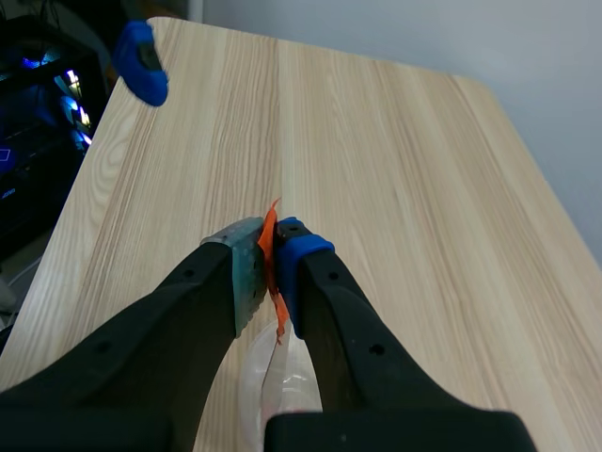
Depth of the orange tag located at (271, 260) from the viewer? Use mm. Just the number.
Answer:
121
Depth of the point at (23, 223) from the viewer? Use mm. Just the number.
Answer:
958
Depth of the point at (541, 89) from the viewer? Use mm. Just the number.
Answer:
619
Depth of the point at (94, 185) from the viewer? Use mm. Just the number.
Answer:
352
